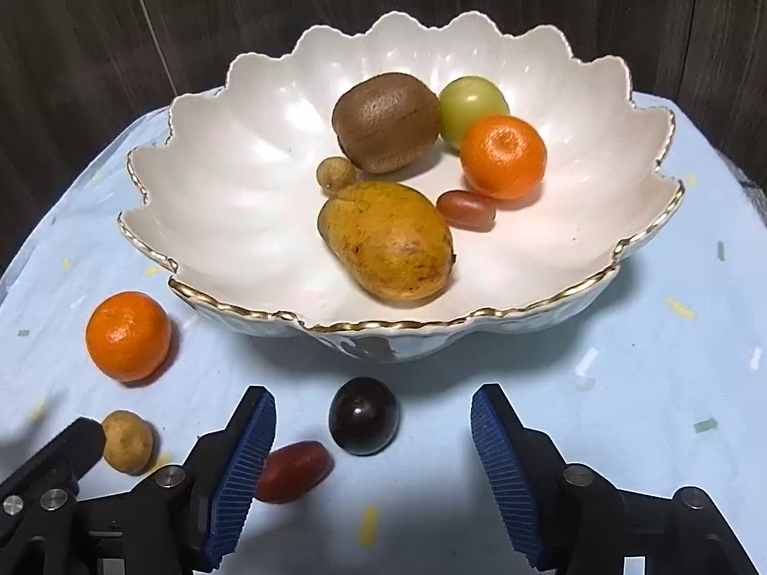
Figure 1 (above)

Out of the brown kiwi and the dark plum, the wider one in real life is the brown kiwi.
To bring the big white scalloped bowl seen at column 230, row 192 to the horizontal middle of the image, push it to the right.
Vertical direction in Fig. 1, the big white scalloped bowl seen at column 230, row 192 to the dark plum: down.
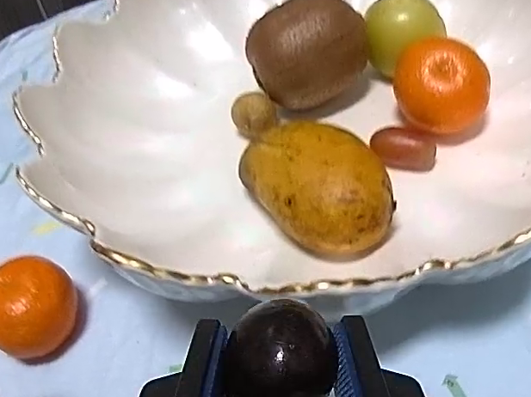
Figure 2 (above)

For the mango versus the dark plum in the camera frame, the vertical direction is up.
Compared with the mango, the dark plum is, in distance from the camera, closer.
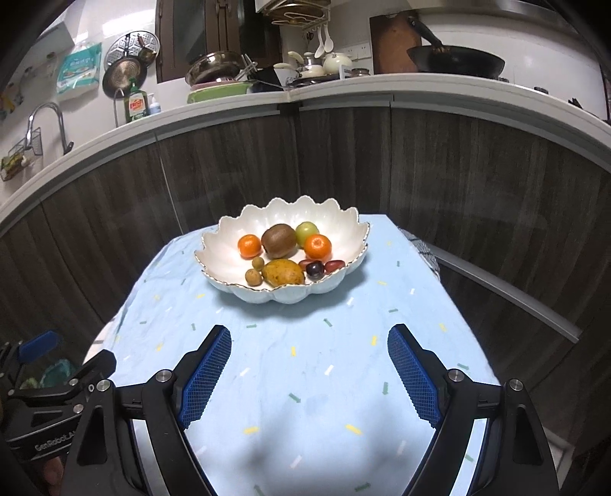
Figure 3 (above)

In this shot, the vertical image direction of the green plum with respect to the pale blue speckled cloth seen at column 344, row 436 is up.
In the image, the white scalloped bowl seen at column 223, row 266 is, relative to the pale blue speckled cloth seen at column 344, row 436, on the left.
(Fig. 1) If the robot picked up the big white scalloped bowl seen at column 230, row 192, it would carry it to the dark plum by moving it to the right in the frame.
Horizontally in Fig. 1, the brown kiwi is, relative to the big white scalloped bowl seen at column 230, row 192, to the right.
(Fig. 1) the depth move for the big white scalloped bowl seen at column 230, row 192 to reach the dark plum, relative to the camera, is closer
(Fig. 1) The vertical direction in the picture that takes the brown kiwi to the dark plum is down.
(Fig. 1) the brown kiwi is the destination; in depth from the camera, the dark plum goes farther
